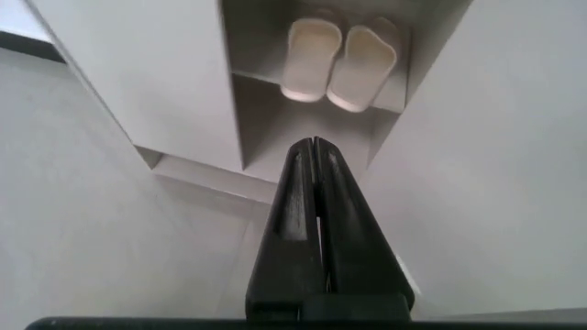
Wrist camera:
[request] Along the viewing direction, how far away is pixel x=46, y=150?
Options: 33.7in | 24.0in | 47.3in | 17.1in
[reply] 33.7in
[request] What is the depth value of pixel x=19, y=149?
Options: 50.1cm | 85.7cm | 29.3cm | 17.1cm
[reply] 85.7cm
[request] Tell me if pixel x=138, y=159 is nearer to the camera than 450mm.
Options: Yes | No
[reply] No
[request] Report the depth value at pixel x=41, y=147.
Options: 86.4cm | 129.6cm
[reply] 86.4cm
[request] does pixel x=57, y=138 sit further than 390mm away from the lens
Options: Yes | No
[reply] Yes
